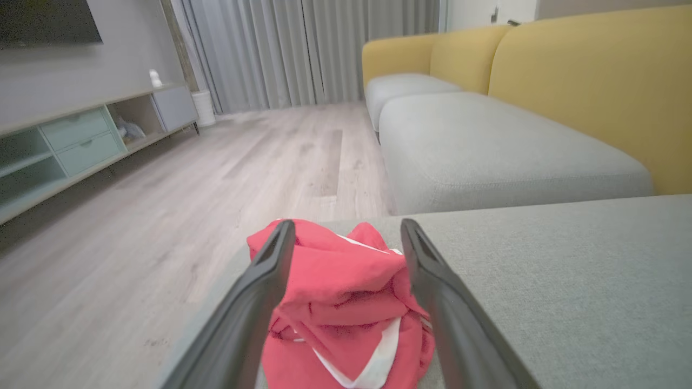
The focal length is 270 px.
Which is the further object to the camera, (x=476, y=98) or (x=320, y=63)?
(x=320, y=63)

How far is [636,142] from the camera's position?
26.25 inches

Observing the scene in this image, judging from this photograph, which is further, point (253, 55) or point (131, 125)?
point (253, 55)

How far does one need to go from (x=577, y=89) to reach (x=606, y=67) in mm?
115

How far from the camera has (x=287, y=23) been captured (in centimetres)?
307.2

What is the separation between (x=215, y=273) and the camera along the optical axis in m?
0.927

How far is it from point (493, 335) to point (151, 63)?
339.3 centimetres

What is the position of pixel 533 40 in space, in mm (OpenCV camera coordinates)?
(785, -694, 1065)

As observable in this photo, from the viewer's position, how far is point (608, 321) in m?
0.237

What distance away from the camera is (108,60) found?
2.023m

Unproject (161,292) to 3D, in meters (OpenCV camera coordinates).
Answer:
(-0.626, 0.291, 0.875)

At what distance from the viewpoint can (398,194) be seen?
2.847ft

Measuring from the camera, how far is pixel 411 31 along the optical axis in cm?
310.7

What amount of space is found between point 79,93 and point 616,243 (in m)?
2.824

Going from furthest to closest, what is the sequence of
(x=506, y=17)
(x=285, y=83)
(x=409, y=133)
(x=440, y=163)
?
1. (x=285, y=83)
2. (x=506, y=17)
3. (x=409, y=133)
4. (x=440, y=163)

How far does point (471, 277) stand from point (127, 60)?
3.119 metres

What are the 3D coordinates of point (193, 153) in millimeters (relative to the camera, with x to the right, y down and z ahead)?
(-1245, -429, 2127)

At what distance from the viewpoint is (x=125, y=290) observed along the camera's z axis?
89.0 cm

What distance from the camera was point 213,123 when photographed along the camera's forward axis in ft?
9.694

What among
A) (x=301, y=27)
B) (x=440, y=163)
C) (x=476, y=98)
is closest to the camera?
(x=440, y=163)

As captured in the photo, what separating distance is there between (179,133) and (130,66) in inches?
29.53

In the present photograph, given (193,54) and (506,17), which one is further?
(193,54)

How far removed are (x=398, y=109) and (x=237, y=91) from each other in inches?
116.67
